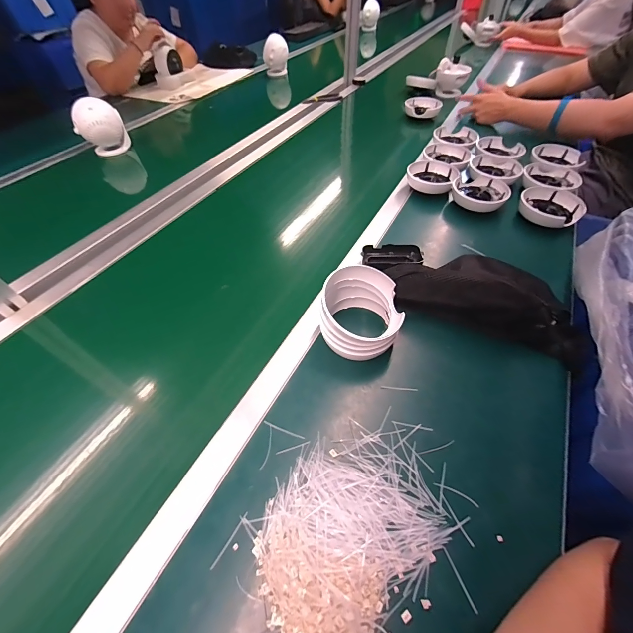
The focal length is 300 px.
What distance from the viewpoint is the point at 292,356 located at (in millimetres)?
447

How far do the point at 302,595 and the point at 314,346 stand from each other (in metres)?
0.277

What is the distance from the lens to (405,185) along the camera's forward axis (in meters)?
0.733

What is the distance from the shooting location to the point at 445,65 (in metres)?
1.127

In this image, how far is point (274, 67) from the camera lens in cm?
138.9

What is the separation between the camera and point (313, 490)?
0.334 meters

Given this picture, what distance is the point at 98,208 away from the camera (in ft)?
3.137

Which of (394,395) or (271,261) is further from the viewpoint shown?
(271,261)

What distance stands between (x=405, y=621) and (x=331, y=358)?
28.3 centimetres

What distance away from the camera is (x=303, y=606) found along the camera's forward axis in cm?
27.7

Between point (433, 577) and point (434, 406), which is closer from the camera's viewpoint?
point (433, 577)

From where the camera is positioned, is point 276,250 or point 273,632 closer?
point 273,632

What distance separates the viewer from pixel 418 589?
0.288 metres

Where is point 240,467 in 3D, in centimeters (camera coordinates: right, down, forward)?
(-9.0, 18.0, 35.6)

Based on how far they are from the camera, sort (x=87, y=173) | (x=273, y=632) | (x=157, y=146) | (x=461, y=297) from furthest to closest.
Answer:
(x=157, y=146) > (x=87, y=173) > (x=461, y=297) > (x=273, y=632)

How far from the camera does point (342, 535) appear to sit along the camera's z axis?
308 mm

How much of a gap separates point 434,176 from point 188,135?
1.436 meters

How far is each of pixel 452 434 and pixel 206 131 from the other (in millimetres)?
1837

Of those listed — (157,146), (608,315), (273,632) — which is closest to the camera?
(273,632)

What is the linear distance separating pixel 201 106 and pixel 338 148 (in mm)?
723

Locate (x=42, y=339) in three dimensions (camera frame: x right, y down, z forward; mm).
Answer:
(-540, 45, 588)

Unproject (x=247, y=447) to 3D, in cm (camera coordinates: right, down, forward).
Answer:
(-8.6, 16.3, 37.0)

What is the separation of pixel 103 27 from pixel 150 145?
446 millimetres
